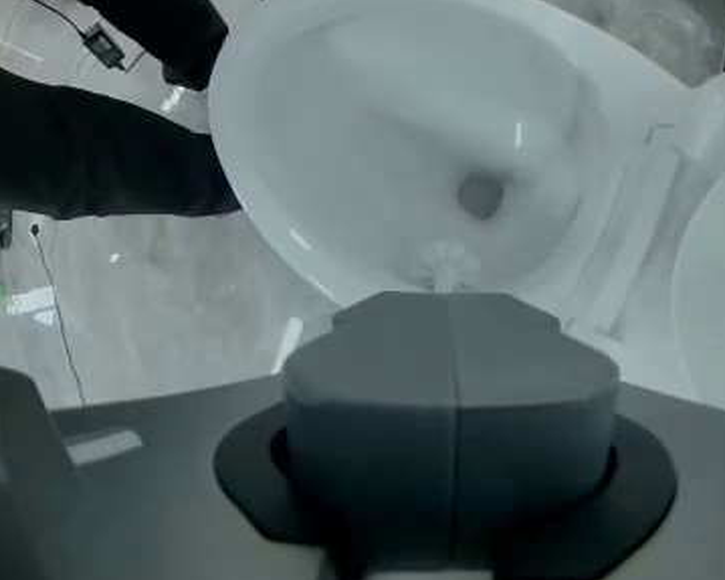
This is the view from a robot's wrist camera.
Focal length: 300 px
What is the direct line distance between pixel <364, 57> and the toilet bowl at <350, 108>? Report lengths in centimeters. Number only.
6.4

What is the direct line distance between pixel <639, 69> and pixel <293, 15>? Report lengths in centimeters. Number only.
35.9

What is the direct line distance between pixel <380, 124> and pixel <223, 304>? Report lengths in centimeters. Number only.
65.8

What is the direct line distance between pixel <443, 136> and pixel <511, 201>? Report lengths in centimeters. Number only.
15.2

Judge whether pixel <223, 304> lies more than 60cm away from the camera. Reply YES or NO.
YES

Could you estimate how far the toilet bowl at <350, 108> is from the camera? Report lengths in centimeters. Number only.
33.2

